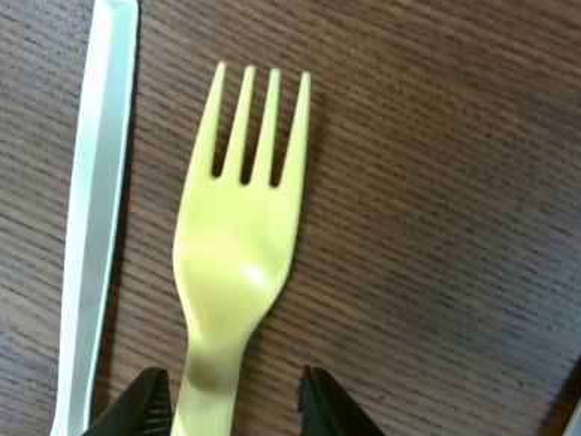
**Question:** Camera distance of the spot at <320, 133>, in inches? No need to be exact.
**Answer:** 4

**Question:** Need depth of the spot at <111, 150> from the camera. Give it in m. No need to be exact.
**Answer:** 0.10

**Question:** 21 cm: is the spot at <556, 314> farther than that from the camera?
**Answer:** no

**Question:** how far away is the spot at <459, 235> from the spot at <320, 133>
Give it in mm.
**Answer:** 39

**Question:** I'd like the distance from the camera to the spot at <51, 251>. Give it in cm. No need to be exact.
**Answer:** 11

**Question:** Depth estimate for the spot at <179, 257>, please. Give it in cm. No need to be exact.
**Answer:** 11

